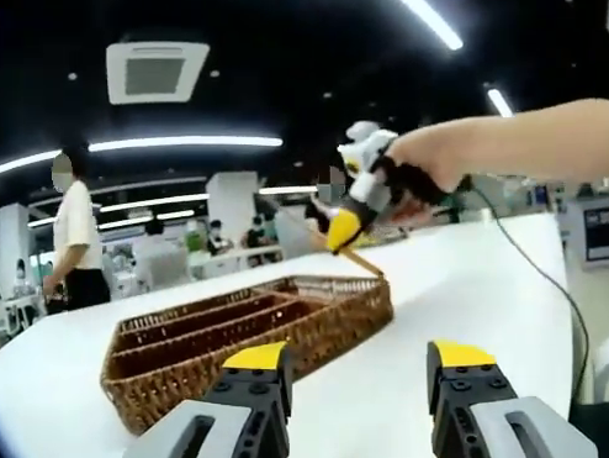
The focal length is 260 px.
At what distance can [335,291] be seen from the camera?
1.337 feet

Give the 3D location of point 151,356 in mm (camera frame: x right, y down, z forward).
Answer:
(-166, 128, 215)

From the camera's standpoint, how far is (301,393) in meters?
0.190

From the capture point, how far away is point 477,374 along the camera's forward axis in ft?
0.208

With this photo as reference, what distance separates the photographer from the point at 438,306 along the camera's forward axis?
12.03 inches

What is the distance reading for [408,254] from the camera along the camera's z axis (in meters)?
0.774

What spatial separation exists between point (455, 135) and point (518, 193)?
3.906m

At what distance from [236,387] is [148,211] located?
4.733 meters

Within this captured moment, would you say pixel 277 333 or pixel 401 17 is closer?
pixel 277 333

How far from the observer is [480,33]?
1.572 m

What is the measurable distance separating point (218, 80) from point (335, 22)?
1.193 m

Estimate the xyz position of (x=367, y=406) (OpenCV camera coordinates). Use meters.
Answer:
(0.041, 0.128, 0.153)

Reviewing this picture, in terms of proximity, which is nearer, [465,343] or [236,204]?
[465,343]

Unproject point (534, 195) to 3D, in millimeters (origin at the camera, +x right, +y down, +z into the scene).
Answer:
(3260, -514, 2657)

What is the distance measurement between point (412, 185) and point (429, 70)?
298.6 cm

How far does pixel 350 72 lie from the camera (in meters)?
2.415

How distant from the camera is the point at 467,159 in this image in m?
0.258

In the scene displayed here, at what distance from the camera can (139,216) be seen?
385.1 cm

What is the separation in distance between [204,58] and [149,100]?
24.52 inches

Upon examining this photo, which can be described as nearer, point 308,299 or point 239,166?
point 308,299

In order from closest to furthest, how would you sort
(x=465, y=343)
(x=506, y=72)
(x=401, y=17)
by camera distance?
(x=465, y=343) < (x=401, y=17) < (x=506, y=72)

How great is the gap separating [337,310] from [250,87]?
8.816 ft

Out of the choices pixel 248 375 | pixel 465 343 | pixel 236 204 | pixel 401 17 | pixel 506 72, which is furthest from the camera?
pixel 236 204
